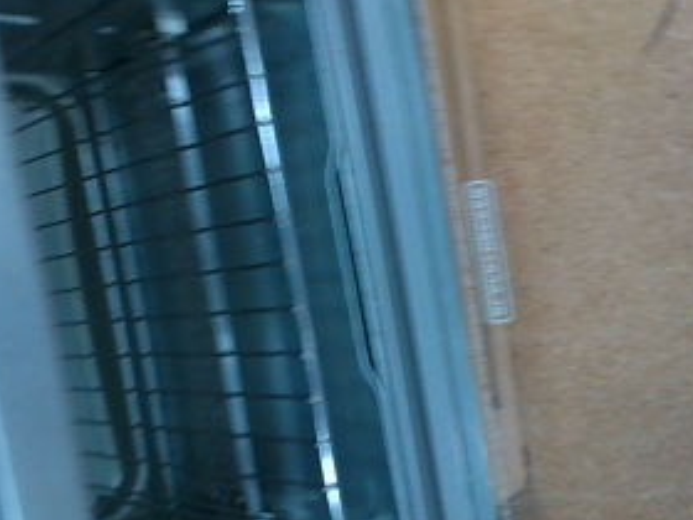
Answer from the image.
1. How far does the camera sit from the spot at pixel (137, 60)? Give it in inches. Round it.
16 inches
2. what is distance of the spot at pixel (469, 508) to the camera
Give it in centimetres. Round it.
33 centimetres
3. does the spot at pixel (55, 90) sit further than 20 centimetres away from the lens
Yes
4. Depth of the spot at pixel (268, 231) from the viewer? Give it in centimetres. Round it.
37 centimetres
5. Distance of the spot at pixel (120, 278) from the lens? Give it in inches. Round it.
18 inches
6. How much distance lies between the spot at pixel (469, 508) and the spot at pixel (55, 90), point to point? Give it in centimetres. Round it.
33 centimetres
